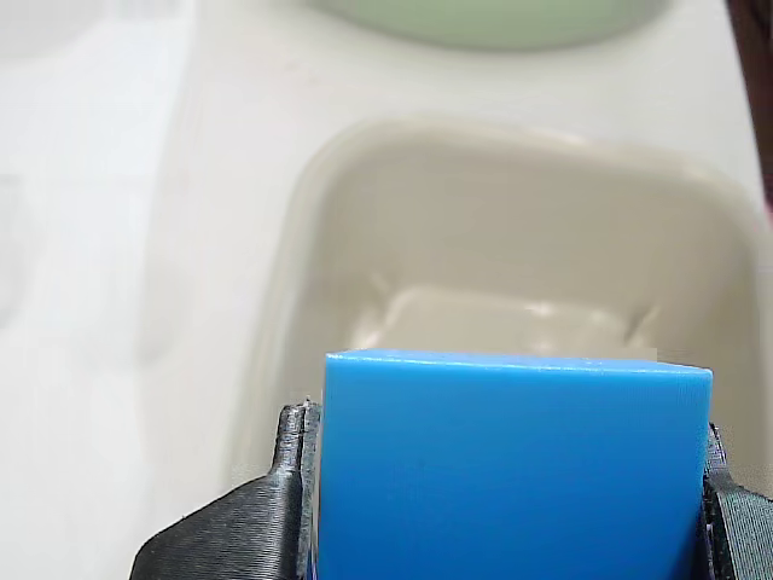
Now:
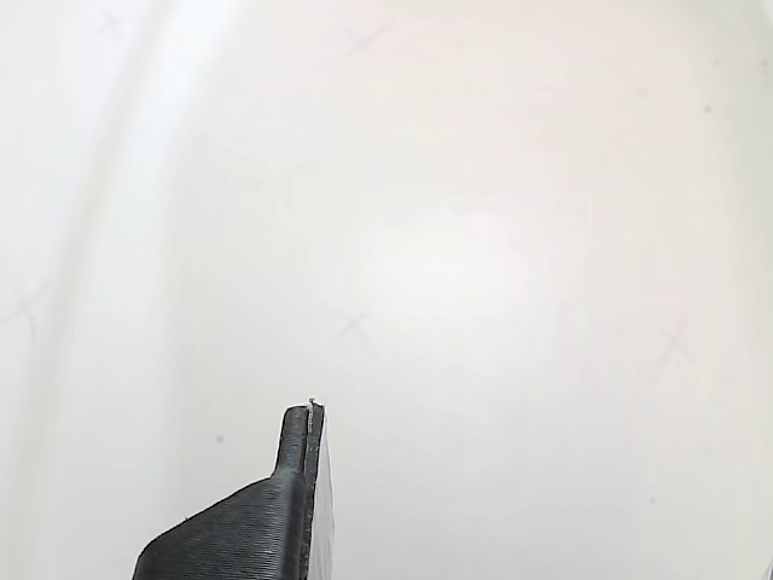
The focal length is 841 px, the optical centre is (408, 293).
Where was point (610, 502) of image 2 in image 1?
out of view
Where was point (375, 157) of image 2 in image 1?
out of view
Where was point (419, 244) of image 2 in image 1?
out of view
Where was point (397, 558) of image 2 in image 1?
out of view
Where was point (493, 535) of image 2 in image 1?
out of view
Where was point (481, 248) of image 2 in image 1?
out of view
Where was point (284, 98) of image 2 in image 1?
out of view
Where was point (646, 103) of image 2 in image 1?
out of view
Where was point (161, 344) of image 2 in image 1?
out of view
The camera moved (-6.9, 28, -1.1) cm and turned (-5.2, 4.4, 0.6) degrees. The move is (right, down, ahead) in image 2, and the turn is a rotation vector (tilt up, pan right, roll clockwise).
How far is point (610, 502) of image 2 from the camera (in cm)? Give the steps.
In image 1: out of view, so can't triangulate
Depth by eye ~ 24.7 cm
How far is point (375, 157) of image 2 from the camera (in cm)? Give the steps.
In image 1: out of view, so can't triangulate
Depth by eye ~ 28.3 cm
